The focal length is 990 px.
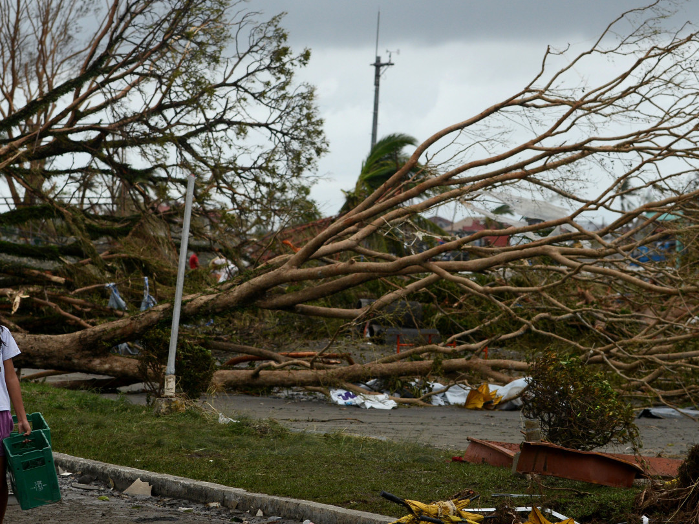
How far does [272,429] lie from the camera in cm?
961

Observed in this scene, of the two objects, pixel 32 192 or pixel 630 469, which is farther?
pixel 32 192

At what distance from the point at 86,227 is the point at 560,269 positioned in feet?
23.6

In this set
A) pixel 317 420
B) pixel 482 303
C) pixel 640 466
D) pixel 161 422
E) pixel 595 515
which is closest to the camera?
pixel 595 515

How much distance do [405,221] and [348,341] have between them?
111 inches

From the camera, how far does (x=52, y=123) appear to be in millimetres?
15169

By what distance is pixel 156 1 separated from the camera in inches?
653

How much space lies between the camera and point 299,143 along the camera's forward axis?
1633 centimetres

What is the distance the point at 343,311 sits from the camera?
13625 mm

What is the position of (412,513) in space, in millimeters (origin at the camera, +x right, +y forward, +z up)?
(354, 5589, -1424)

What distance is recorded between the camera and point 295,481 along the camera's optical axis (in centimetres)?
705

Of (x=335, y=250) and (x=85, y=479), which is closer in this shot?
(x=85, y=479)

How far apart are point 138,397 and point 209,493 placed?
290 inches

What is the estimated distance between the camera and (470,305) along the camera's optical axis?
14.2 m

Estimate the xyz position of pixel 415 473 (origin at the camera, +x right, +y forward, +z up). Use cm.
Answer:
(49, 730, -156)

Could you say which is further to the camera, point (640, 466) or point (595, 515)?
point (640, 466)

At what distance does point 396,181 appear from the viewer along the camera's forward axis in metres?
13.0

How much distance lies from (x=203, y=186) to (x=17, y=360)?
456 cm

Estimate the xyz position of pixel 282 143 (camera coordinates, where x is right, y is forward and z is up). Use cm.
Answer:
(-111, 1628, 196)

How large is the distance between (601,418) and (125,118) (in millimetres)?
10397

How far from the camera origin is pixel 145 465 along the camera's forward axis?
25.9ft

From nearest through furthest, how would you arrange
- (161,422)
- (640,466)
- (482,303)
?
(640,466), (161,422), (482,303)

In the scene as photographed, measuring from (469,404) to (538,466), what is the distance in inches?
263
